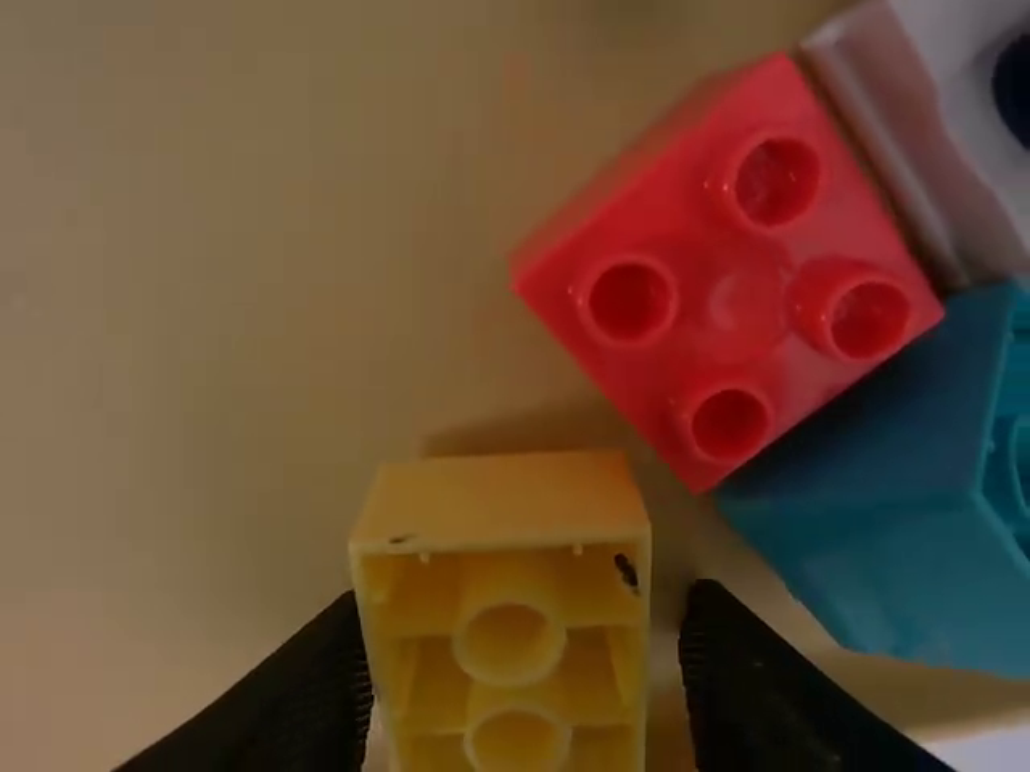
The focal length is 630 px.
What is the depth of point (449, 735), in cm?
7.9
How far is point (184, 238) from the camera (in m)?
0.08
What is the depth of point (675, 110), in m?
0.07
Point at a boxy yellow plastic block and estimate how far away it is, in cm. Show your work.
Location: (501, 496)
Endpoints: (359, 611), (649, 611)
Apparent size = 649 - 359 = 290 px
Physical size ≈ 3.3 cm
Distance from the camera = focal length * physical size / apparent size = 630 * 3.3 / 290 = 7.2 cm
